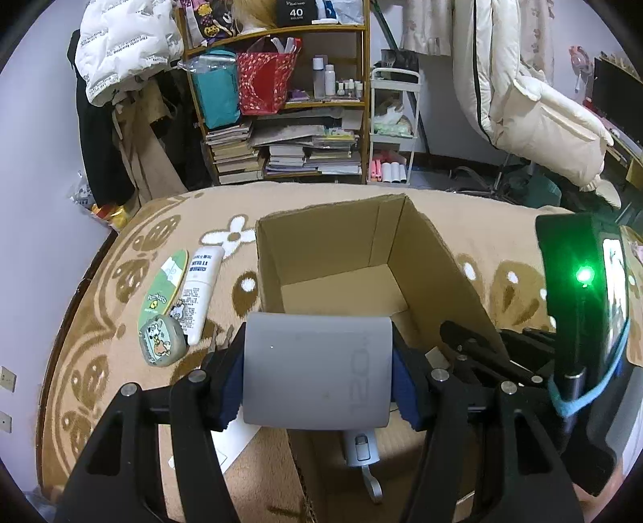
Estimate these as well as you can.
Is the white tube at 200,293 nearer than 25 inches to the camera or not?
Yes
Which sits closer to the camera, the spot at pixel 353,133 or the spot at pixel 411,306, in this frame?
Closer: the spot at pixel 411,306
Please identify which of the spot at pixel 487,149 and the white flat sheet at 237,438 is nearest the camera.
Pretty sure it's the white flat sheet at 237,438.
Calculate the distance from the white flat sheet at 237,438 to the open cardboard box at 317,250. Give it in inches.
That's roughly 8.3 inches.
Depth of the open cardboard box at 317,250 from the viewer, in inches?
Approximately 10.1 inches.
